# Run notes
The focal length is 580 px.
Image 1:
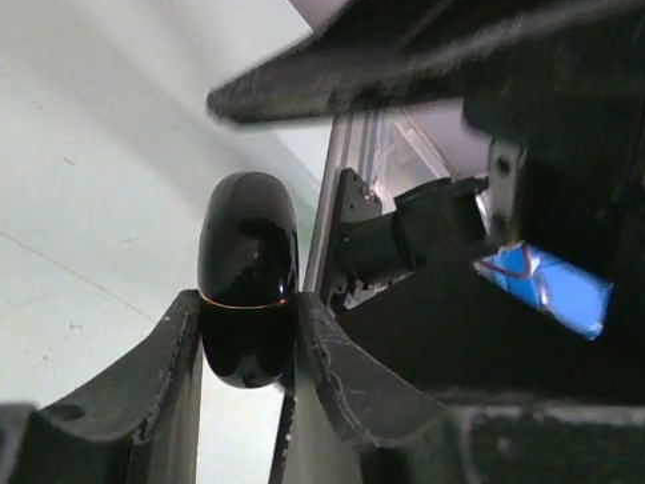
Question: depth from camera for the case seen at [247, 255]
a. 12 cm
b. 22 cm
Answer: a. 12 cm

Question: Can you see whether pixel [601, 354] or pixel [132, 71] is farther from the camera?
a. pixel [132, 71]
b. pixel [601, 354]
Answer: a. pixel [132, 71]

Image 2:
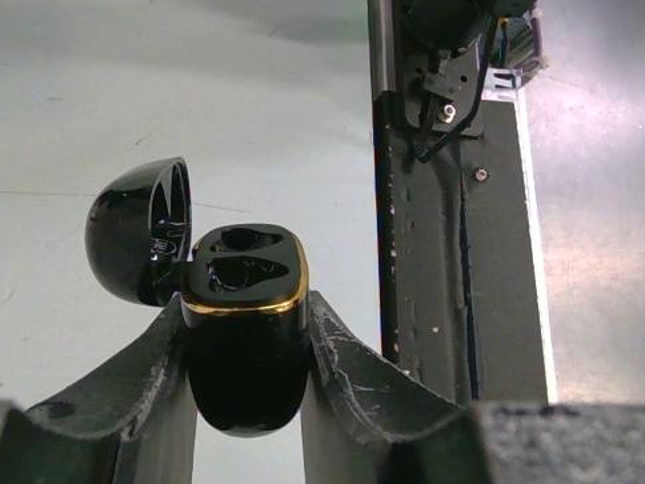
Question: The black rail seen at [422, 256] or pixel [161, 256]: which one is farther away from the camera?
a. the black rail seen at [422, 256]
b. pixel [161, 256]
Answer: a. the black rail seen at [422, 256]

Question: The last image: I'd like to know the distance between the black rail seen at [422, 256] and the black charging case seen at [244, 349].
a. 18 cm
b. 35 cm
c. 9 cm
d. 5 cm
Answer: b. 35 cm

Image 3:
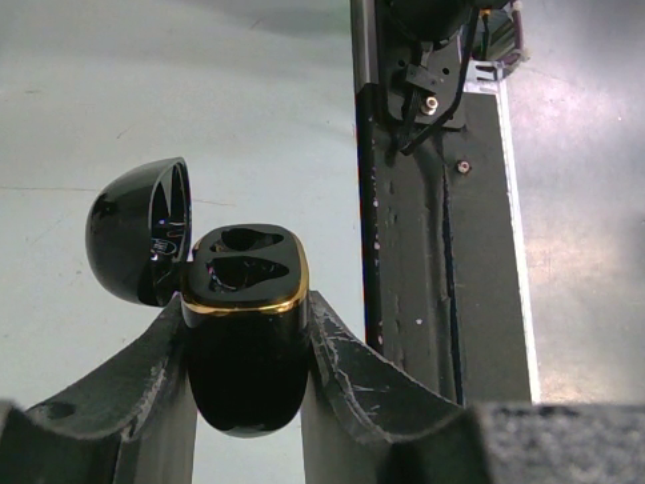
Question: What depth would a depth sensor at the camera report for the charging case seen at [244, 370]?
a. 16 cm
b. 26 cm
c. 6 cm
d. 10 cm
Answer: d. 10 cm

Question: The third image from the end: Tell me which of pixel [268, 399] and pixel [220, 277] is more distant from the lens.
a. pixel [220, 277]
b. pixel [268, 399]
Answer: b. pixel [268, 399]

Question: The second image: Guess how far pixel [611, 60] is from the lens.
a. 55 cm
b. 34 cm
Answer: a. 55 cm

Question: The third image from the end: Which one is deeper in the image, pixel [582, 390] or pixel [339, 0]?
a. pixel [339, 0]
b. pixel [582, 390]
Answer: a. pixel [339, 0]

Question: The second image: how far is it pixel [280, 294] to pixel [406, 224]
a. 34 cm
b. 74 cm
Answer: a. 34 cm

